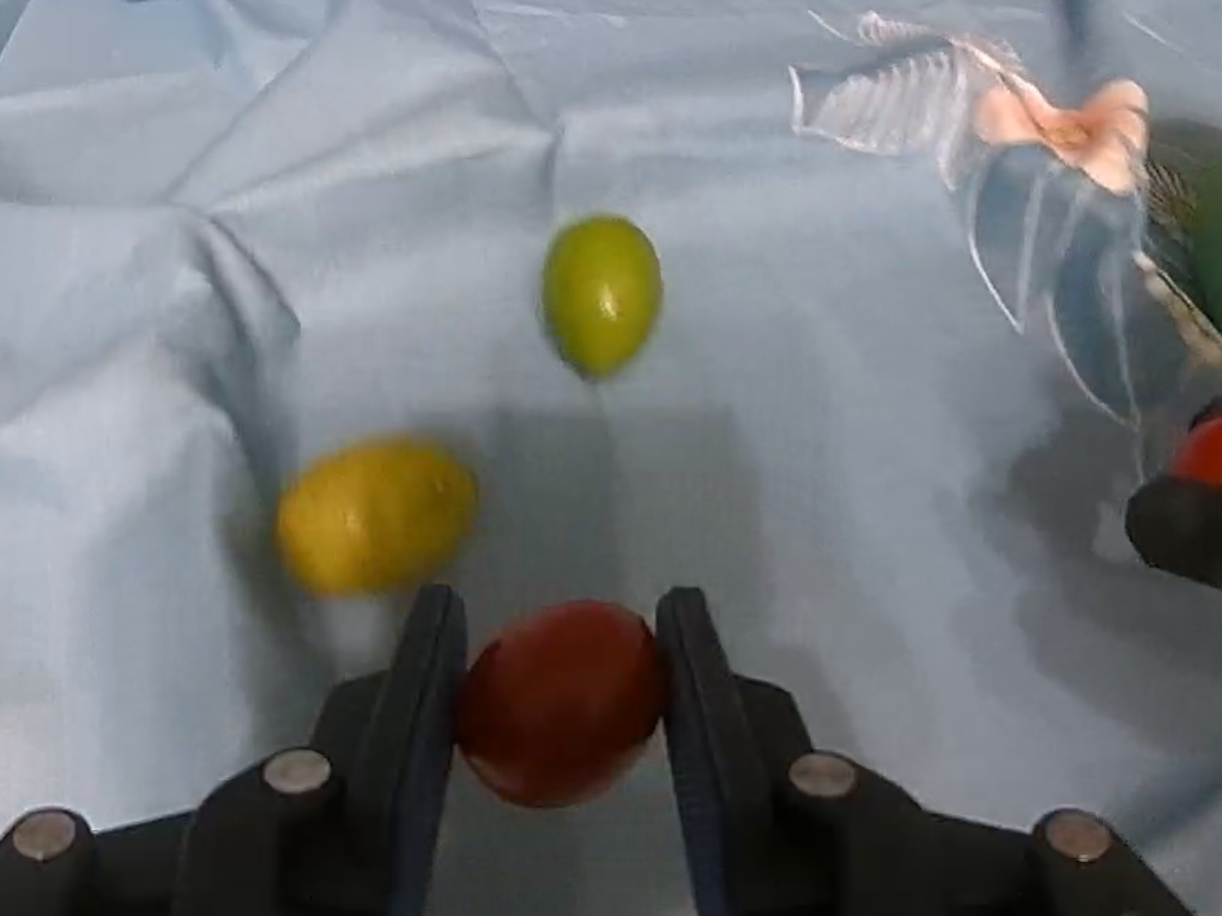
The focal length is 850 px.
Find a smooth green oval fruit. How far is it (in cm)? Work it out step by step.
Position in the image: (599, 297)
Edges: (601, 215), (601, 380)
Size in the image = 380 - 215 = 165 px
Real size ≈ 4.5 cm
Depth = focal length · real size / size in the image = 850 · 4.5 / 165 = 23.2 cm
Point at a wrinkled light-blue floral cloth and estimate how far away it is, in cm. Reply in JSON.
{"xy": [430, 76], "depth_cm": 26.5}
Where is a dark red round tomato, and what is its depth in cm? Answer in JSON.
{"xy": [561, 721], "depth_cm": 9.9}
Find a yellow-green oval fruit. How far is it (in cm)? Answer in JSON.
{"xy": [374, 512], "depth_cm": 17.4}
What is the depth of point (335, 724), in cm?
8.8
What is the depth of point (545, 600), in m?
0.194
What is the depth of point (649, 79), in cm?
27.4
